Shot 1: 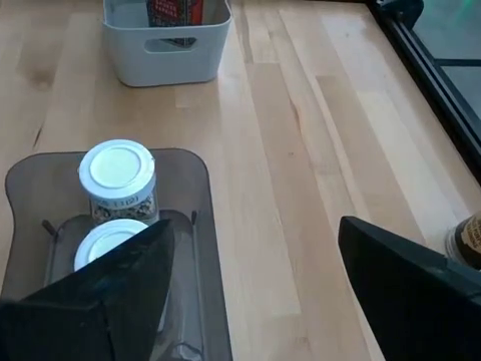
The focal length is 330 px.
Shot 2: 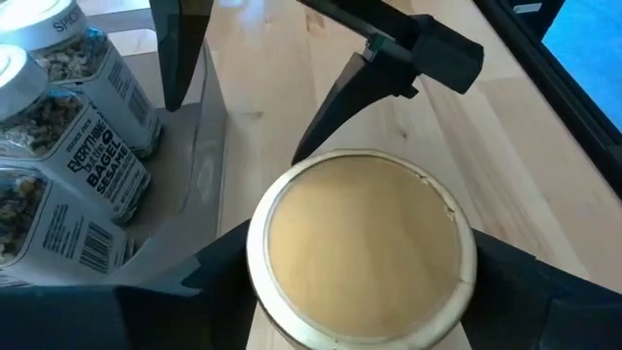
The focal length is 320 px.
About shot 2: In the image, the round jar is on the left.
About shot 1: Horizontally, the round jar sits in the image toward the left.
